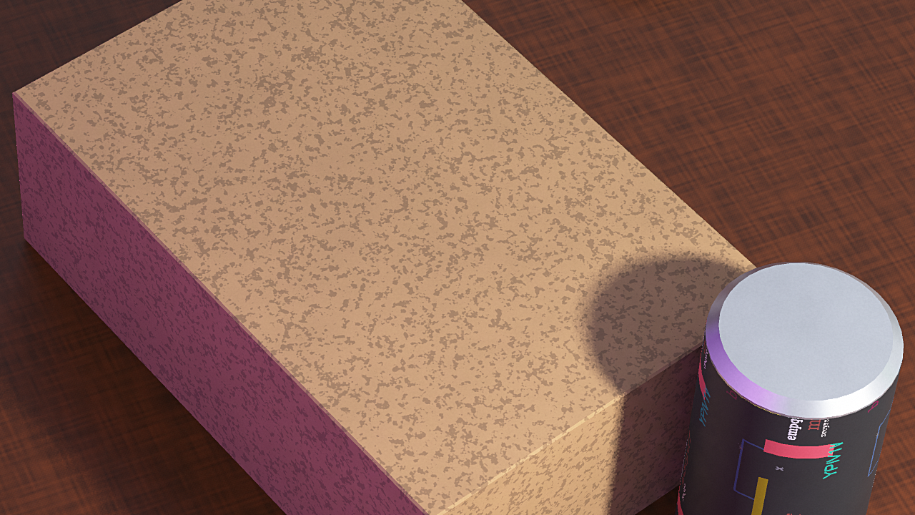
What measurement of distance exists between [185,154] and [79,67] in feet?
0.187

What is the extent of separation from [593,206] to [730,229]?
12.0 centimetres

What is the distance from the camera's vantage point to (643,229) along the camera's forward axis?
3.982 ft

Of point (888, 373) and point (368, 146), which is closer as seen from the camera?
point (888, 373)

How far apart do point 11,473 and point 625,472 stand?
221 mm

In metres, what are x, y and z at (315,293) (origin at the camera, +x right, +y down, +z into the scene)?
(-0.049, 0.012, 1.189)

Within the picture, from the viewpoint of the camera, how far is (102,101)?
1241 mm

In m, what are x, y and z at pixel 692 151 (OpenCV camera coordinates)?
(0.092, -0.042, 1.350)

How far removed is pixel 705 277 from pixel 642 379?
5.2 cm

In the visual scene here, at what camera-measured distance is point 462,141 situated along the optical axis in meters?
1.236

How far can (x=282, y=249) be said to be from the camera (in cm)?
120.1

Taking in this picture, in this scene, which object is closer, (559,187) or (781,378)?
(781,378)

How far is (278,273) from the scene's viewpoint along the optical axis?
3.916ft

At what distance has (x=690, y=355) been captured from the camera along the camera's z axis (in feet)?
3.877

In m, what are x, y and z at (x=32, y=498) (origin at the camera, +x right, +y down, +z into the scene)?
(-0.152, 0.086, 1.231)

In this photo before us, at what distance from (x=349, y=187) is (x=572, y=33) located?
198 mm

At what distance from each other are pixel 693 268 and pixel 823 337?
3.13 inches

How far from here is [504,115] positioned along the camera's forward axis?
124.5cm

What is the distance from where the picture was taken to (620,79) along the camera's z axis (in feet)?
4.504

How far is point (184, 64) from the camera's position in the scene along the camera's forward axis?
125.4 centimetres

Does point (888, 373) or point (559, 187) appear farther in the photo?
point (559, 187)
